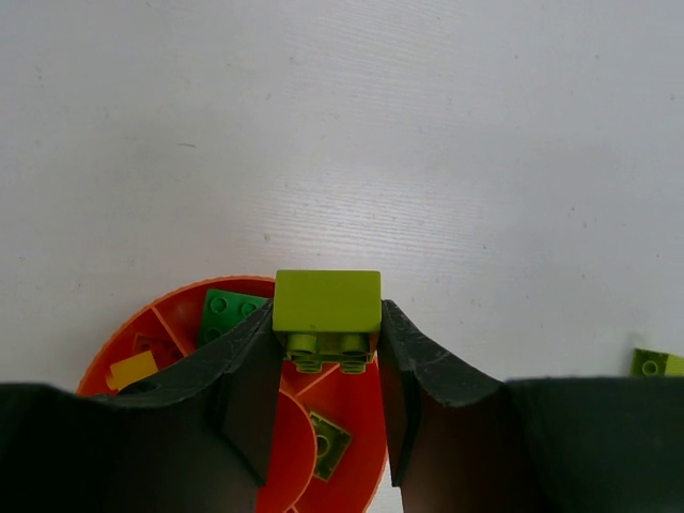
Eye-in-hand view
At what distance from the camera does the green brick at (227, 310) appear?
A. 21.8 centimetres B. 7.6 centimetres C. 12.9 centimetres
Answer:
A
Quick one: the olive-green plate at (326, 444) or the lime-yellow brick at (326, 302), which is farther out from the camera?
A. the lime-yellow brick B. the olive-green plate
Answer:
B
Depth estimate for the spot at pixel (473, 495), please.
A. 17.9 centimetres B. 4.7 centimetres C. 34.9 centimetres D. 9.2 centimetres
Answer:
B
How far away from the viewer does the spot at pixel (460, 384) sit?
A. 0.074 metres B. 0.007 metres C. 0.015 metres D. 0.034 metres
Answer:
A
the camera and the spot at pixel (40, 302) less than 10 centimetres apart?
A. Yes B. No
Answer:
B
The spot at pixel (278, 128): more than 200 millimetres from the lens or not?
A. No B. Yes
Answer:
B
